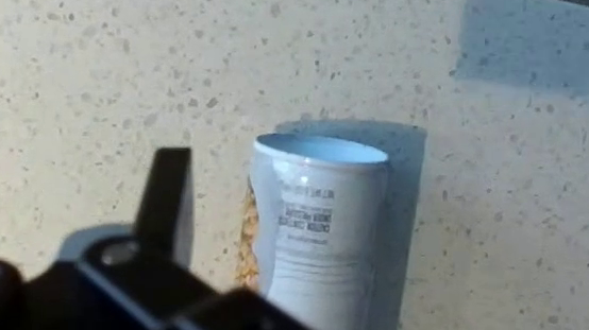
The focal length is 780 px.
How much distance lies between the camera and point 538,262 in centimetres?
38.6

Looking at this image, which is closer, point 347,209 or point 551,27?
point 347,209

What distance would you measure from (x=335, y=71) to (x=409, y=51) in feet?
0.12

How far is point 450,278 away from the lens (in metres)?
0.38

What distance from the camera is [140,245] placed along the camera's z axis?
0.12m

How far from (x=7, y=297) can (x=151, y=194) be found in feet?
0.12

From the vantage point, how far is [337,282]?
1.019 feet

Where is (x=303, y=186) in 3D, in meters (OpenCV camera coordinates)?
(0.003, 0.008, 0.301)

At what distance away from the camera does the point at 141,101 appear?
0.34 m

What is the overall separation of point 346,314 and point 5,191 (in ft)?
0.51

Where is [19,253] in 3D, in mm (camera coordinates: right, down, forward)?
(-121, 39, 342)

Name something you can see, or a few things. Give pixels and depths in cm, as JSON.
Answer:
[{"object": "container", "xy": [321, 230], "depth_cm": 30.3}]

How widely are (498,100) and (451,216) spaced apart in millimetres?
59

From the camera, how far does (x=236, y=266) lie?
0.33 meters

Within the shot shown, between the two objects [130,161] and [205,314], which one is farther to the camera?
[130,161]

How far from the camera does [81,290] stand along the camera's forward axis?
112 millimetres

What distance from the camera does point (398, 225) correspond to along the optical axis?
37.0 cm

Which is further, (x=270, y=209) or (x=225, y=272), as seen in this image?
(x=225, y=272)
